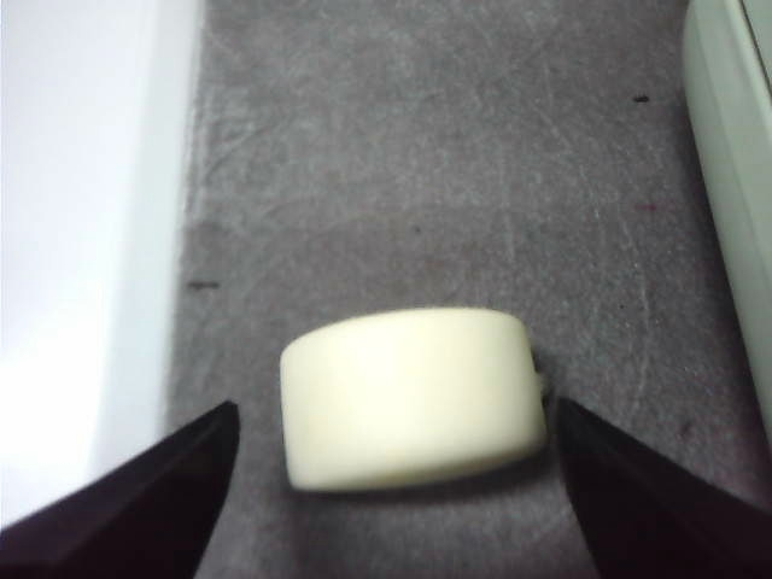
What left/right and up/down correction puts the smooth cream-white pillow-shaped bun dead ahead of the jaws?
0.1 centimeters to the right, 1.3 centimeters up
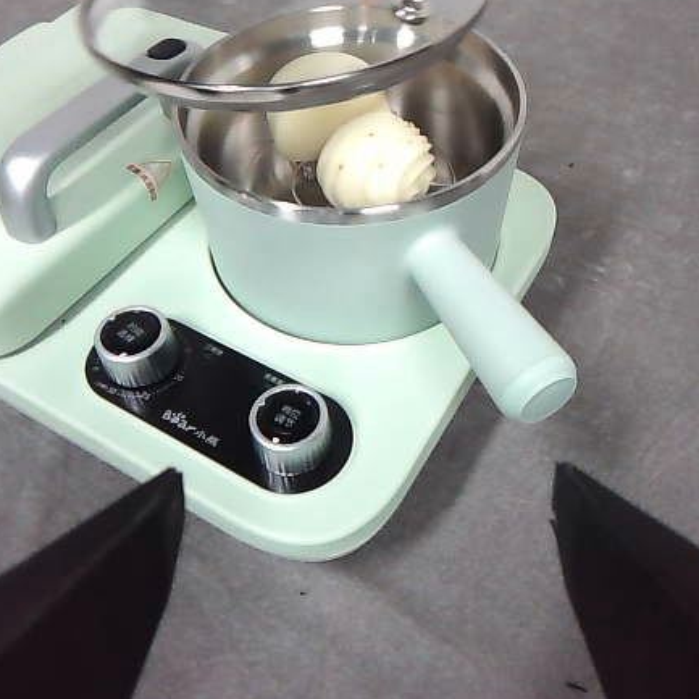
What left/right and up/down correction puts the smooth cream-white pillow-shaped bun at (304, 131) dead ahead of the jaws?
3.0 centimeters to the left, 2.7 centimeters up
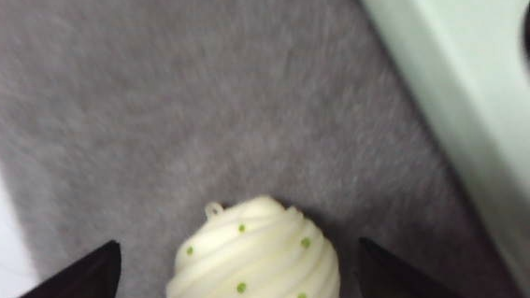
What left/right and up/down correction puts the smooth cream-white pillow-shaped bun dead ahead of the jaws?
0.3 centimeters to the right, 1.4 centimeters down
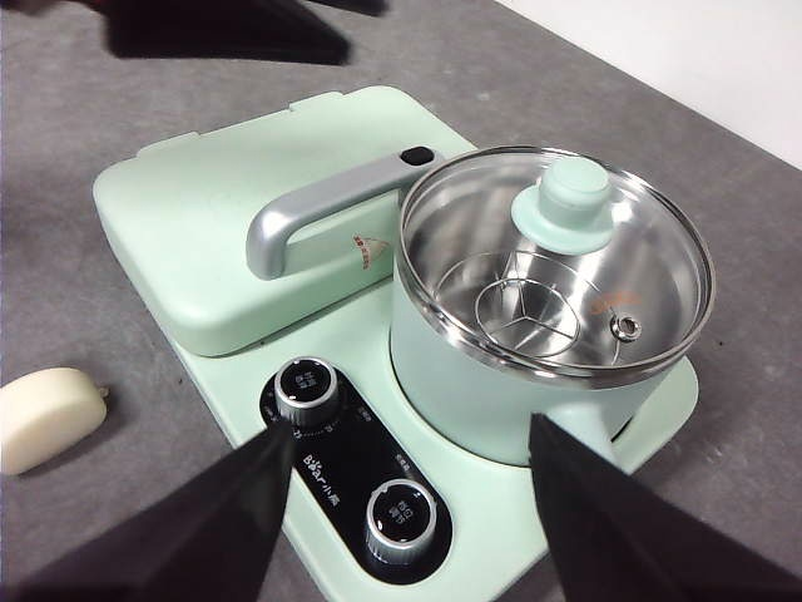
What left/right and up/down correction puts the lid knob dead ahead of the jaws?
6.8 centimeters to the right, 1.7 centimeters up
